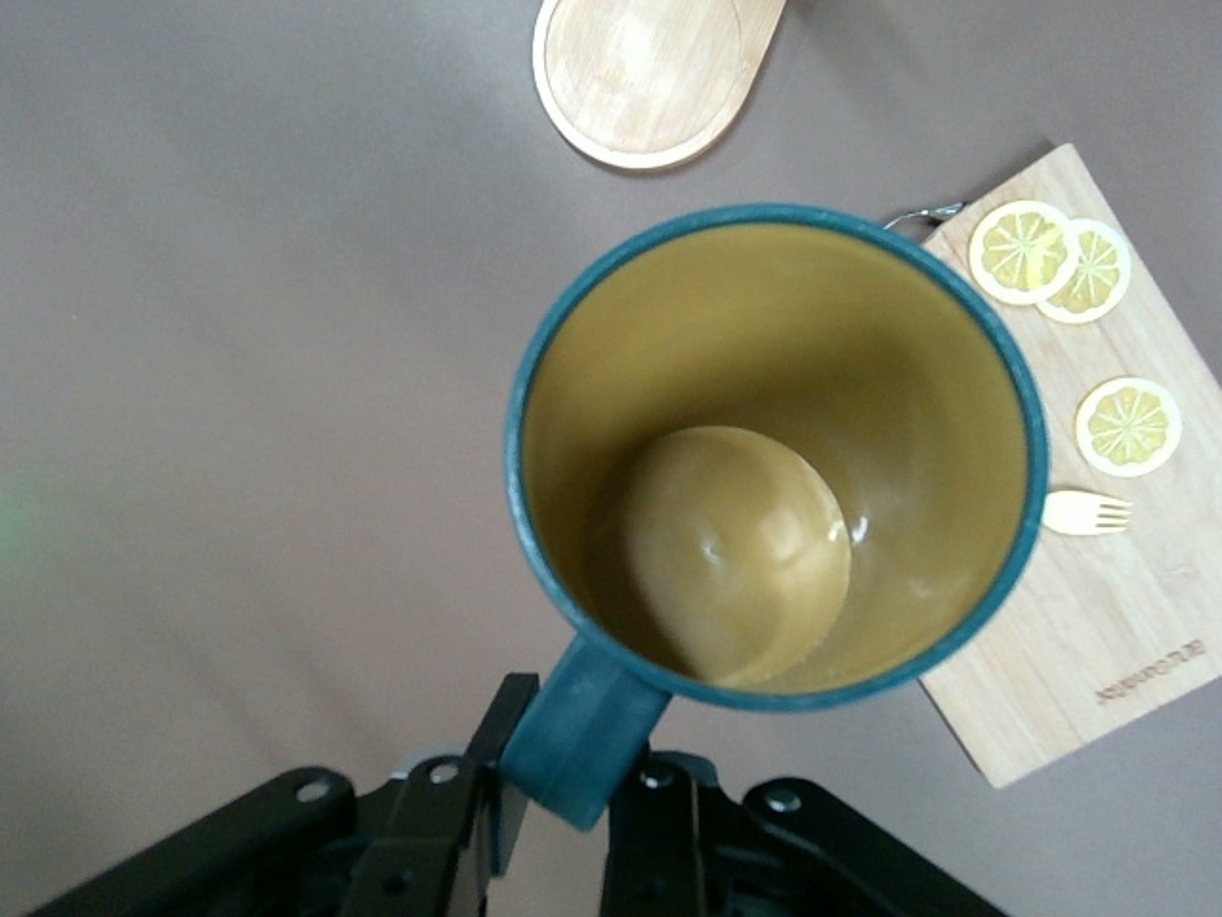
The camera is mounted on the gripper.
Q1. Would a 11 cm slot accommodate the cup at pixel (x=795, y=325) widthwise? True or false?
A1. True.

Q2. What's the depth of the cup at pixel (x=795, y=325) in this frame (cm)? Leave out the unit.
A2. 13.9

